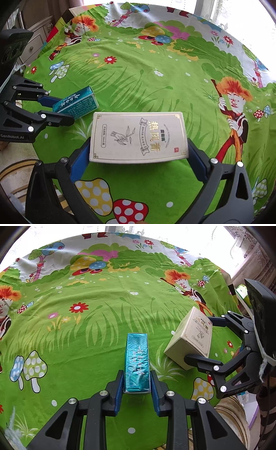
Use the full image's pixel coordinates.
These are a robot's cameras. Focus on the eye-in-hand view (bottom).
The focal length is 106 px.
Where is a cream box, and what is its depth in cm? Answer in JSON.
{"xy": [191, 338], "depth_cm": 12.5}
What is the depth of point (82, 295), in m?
0.194
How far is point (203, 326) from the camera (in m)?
0.144
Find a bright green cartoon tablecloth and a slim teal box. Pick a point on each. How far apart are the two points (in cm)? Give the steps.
Bright green cartoon tablecloth: at (107, 315), depth ≈ 18.0 cm
Slim teal box: at (137, 362), depth ≈ 10.7 cm
Difference across the image ≈ 8.8 cm
Depth difference = 18.0 - 10.7 = 7.3 cm
Total distance = √(difference across the image² + depth difference²) = √(8.8² + 7.3²) = 11.4 cm
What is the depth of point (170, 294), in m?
0.255
